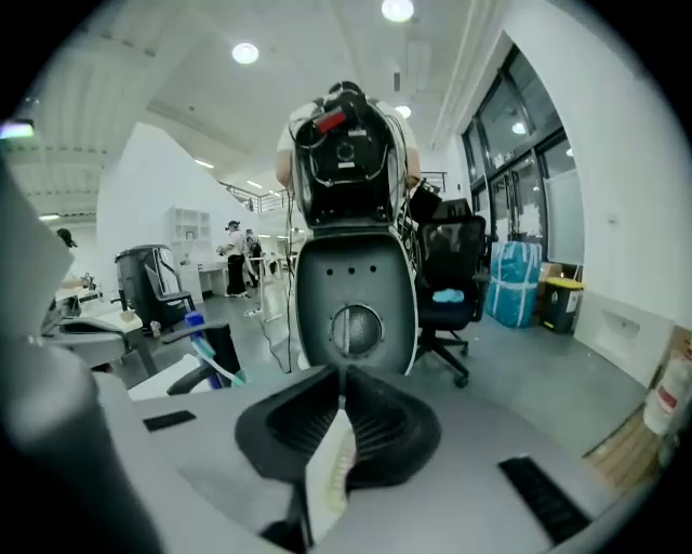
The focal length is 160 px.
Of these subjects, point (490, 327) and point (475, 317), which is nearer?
point (475, 317)

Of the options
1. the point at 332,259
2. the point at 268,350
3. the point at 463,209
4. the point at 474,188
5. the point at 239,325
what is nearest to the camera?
the point at 332,259

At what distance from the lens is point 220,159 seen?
4327mm

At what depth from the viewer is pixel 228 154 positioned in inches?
166.51

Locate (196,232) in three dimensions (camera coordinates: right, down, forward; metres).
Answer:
(-2.933, -0.978, 2.462)

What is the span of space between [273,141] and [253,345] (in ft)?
20.63

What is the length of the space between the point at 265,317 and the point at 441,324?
1793mm

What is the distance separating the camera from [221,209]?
9.930ft

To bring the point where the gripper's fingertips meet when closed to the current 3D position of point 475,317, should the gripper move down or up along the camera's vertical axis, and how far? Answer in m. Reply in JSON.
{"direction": "down", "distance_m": 0.153}

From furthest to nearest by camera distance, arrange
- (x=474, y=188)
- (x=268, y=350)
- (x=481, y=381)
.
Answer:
(x=474, y=188), (x=268, y=350), (x=481, y=381)

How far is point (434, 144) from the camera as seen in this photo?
3948 mm

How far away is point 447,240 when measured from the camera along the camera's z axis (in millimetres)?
1013

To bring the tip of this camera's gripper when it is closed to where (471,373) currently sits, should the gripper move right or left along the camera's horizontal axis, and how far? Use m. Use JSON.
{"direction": "right", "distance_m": 0.836}

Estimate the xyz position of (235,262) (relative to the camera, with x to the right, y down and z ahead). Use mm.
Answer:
(-2125, -376, 2775)

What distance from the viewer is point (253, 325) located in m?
1.66

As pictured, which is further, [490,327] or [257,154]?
[257,154]

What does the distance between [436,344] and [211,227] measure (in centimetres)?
423.8

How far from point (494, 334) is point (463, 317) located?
1041 mm

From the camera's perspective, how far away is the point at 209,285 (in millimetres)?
2944

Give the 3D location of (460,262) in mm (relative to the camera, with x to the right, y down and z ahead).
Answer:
(757, -130, 950)

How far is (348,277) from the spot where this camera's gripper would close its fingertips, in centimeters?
39.6

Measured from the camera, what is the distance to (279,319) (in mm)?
1828

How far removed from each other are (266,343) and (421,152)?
6.57m

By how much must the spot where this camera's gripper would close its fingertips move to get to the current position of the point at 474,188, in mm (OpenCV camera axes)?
(3451, -2556, 3257)

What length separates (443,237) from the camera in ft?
3.38

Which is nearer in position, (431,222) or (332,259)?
(332,259)

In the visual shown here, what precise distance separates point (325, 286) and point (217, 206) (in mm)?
4090
